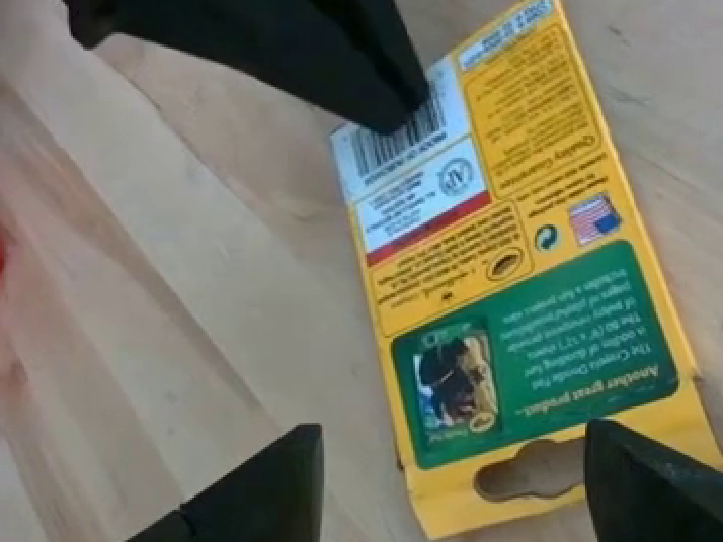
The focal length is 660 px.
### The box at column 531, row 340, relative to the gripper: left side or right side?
Right

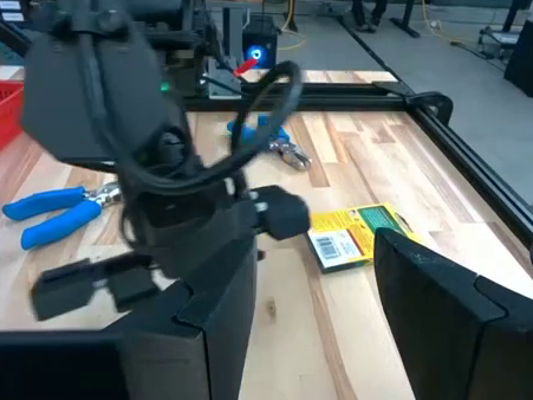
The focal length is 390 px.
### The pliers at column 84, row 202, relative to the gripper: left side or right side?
Left

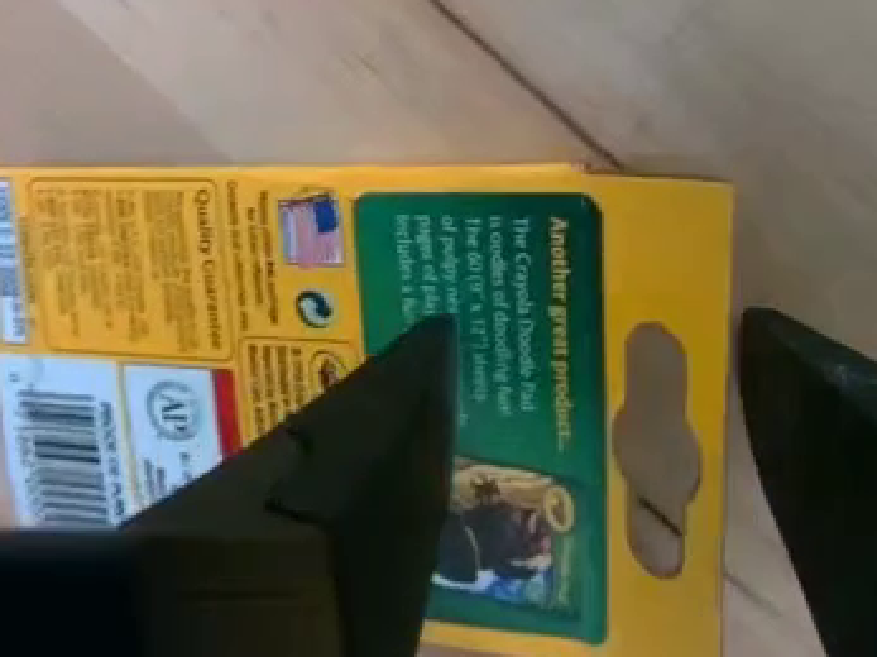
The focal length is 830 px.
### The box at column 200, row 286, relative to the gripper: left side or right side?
Left

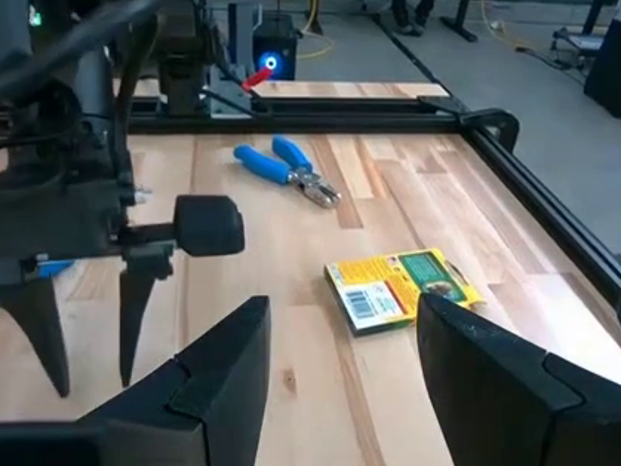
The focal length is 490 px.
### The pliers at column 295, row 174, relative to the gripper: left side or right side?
Left

